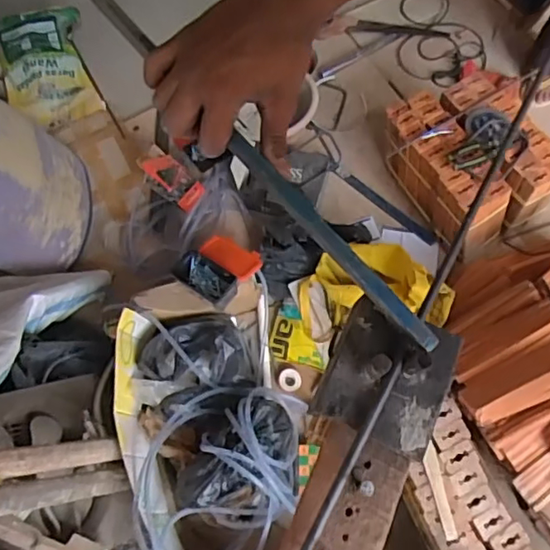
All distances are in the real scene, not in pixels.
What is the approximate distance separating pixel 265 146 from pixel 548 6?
4.851ft

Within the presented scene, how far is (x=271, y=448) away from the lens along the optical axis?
1107 millimetres

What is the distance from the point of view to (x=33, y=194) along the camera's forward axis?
124.6cm

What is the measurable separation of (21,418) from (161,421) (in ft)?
0.928

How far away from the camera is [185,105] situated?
1.308ft

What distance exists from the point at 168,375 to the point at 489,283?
71.1cm

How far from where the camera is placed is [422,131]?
4.294ft

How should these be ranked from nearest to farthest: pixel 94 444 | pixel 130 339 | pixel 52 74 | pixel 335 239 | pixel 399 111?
1. pixel 335 239
2. pixel 94 444
3. pixel 130 339
4. pixel 399 111
5. pixel 52 74

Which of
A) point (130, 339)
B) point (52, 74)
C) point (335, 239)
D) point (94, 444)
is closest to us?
point (335, 239)

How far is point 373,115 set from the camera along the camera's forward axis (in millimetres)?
1616

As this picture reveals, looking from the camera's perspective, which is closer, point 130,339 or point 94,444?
point 94,444

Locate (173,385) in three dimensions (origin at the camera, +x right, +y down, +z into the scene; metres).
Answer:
(-0.205, 0.220, 1.189)

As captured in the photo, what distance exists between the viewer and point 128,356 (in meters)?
1.204

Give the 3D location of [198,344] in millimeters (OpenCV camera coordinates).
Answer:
(-162, 143, 1234)

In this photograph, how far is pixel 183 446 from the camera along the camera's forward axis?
1235 millimetres

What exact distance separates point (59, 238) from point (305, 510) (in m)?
1.168

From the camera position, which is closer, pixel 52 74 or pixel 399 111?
pixel 399 111

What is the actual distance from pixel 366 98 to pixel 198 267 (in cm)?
74.8

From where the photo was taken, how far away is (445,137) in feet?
4.234

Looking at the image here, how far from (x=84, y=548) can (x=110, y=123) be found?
3.478ft

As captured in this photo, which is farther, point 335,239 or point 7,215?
point 7,215

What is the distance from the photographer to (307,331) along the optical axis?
1.331 meters

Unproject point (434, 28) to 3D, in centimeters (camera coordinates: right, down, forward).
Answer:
(49.3, -76.3, 167.8)
